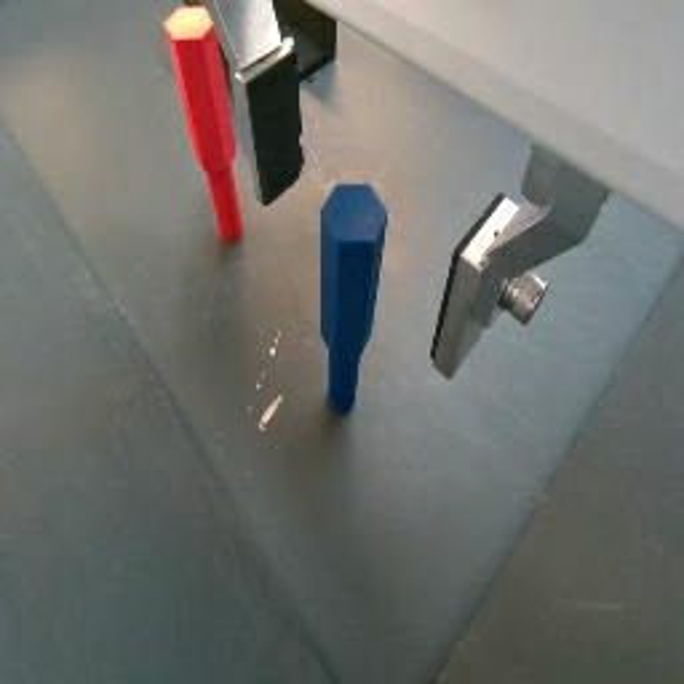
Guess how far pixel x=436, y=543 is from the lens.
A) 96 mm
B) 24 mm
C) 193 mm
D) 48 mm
C
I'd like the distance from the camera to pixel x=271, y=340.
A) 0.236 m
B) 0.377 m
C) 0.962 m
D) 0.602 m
A
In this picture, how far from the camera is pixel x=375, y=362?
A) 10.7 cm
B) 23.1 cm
B
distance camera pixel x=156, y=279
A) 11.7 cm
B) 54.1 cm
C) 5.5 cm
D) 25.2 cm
D
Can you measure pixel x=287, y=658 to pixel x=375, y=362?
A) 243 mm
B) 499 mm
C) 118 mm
C
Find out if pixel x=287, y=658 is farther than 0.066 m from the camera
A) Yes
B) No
A
